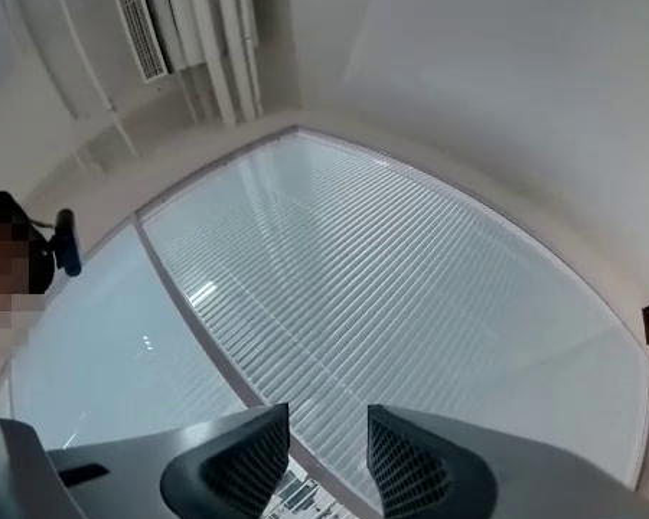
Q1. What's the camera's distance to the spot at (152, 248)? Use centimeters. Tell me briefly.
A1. Close to 75.1 cm.

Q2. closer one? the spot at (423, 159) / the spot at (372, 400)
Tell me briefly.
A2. Should be the spot at (372, 400).

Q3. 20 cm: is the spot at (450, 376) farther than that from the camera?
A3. yes

